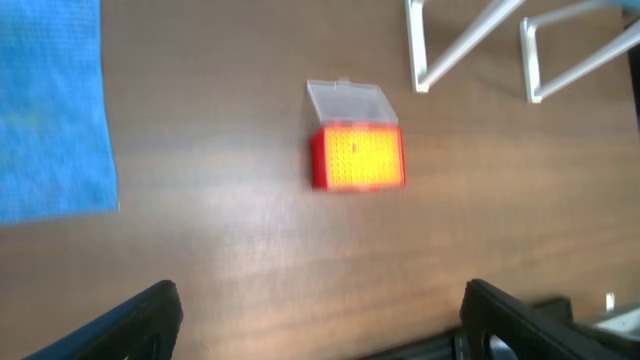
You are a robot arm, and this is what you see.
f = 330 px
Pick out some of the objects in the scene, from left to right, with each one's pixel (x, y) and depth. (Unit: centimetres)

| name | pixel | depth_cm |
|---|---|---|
| blue cloth | [56, 156] | 36.9 |
| red pipette tip box | [353, 156] | 45.2 |

